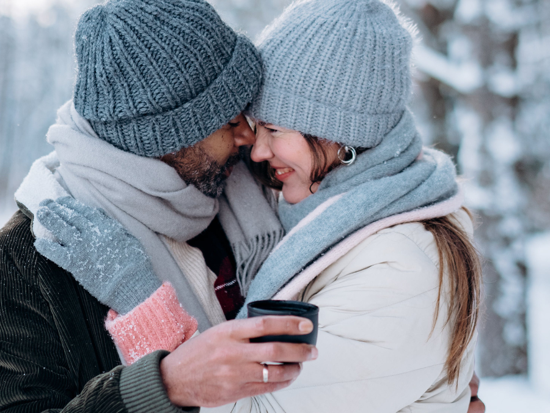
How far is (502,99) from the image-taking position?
4.22 metres

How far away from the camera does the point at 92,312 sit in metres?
1.32

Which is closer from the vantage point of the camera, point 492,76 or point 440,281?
point 440,281

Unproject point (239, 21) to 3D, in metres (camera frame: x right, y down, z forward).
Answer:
(-0.39, -2.06, 5.63)

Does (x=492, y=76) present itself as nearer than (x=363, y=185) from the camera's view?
No

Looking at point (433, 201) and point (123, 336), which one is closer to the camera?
point (123, 336)

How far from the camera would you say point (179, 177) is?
1.52 m

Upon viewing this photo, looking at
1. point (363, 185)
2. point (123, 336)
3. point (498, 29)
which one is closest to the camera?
point (123, 336)

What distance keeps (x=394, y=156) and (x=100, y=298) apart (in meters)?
0.93

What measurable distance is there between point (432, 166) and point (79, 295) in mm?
1088

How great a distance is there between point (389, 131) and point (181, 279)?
774 millimetres

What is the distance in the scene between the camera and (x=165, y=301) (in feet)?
4.14

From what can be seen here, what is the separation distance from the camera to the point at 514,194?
415cm

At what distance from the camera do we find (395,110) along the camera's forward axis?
157 centimetres

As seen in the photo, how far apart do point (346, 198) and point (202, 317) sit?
0.54 metres

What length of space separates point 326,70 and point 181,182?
1.76ft

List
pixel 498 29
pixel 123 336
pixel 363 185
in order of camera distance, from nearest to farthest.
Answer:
1. pixel 123 336
2. pixel 363 185
3. pixel 498 29

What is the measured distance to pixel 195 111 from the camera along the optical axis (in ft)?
4.62

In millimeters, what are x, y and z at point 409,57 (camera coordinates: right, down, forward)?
(414, -461, 1587)

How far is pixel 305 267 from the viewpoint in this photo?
55.3 inches

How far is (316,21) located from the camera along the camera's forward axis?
1.50m

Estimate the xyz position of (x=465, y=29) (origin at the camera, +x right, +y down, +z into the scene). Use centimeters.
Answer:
(154, -143, 417)

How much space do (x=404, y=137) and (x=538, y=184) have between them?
3.97 m
